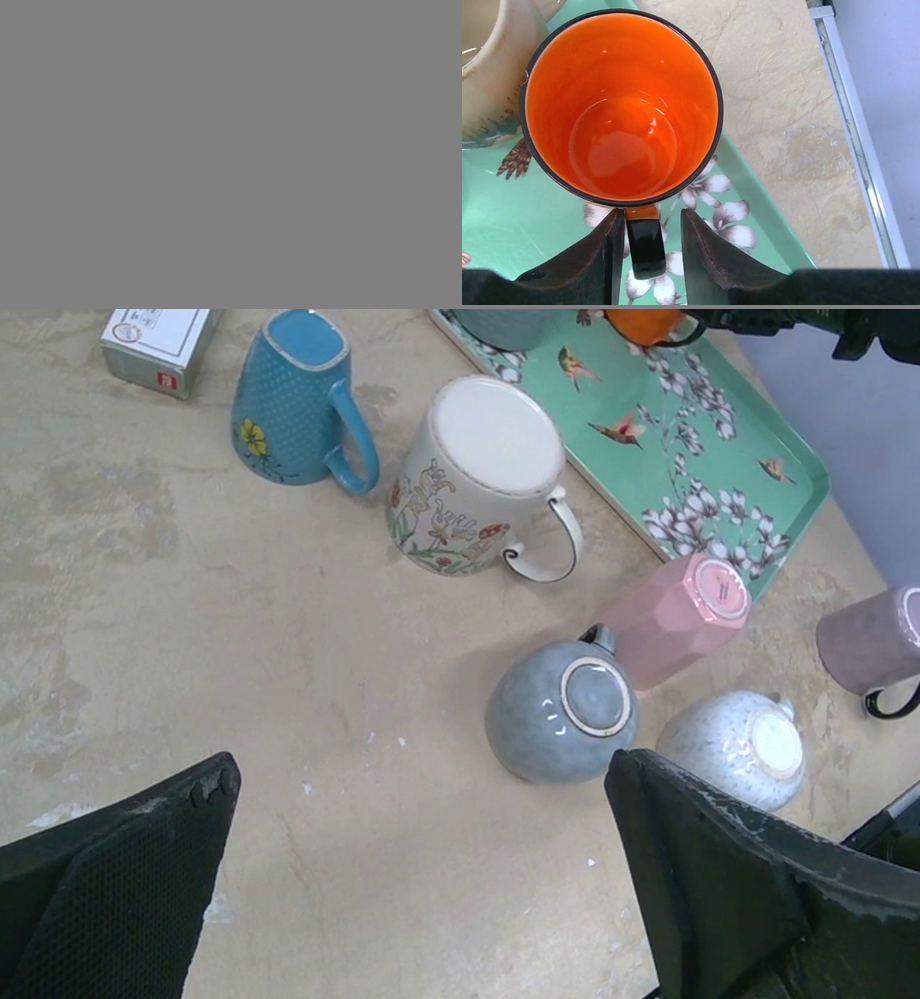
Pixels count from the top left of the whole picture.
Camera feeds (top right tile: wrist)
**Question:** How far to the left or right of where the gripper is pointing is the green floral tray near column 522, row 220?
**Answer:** Left 85 mm

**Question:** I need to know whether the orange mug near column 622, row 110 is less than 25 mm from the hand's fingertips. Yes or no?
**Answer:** No

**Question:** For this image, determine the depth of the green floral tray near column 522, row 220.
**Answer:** 207 mm

